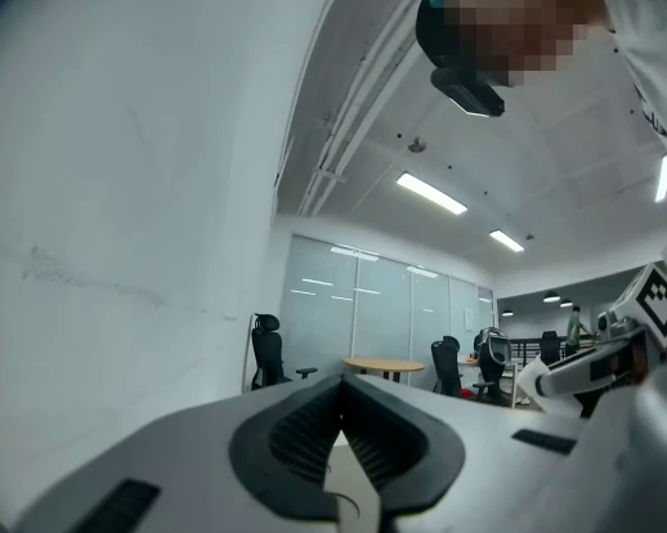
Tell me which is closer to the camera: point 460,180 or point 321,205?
point 321,205

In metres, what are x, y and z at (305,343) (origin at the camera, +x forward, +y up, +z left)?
(2.353, -0.978, 0.358)

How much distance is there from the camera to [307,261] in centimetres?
268.6

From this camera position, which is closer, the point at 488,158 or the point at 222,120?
the point at 222,120

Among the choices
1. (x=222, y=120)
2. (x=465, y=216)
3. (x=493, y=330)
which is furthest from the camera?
(x=465, y=216)

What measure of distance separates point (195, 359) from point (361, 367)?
1.768m

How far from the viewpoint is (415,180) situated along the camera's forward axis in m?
2.109

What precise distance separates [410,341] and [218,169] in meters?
3.236

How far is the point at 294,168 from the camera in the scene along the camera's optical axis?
2.937m

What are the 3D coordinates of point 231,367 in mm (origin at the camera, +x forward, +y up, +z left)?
(764, -456, 473)

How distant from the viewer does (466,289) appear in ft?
12.376

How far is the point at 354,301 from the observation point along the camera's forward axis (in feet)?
9.021

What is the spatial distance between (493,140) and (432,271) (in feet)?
8.076

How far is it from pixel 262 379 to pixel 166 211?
1756mm

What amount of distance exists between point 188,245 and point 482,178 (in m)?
4.145

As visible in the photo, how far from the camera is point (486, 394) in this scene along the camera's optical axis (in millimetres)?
1650

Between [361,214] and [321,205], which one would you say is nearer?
[321,205]

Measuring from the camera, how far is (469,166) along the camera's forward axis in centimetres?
267.6

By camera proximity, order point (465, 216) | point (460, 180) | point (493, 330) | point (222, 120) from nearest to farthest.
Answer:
point (222, 120)
point (493, 330)
point (460, 180)
point (465, 216)

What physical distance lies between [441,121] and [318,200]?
78.67 inches

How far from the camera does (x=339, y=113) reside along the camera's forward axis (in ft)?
4.621

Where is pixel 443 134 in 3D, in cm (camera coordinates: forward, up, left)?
(226.8, 189.9, -153.1)

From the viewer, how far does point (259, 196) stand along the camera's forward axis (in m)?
0.853
